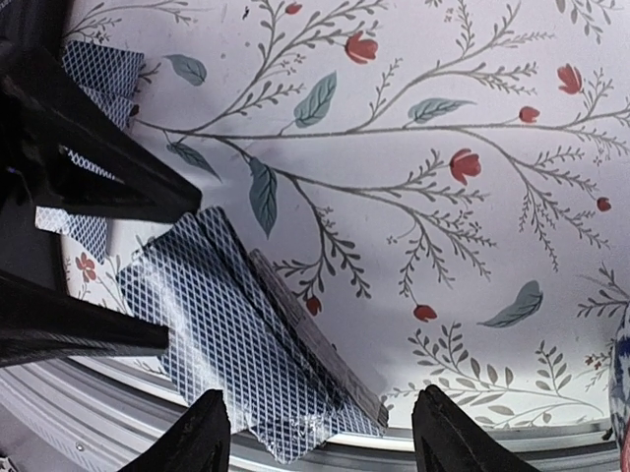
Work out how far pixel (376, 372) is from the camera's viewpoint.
Its depth is about 5.2 inches.
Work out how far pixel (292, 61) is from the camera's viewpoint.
Its depth is about 4.5 inches.
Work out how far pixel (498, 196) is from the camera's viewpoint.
Its depth is about 4.2 inches.
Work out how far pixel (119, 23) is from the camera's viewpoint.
Its depth is about 5.0 inches.
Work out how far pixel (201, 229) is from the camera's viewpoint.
Its depth is about 4.5 inches.
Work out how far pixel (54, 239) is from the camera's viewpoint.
Its depth is about 6.3 inches.
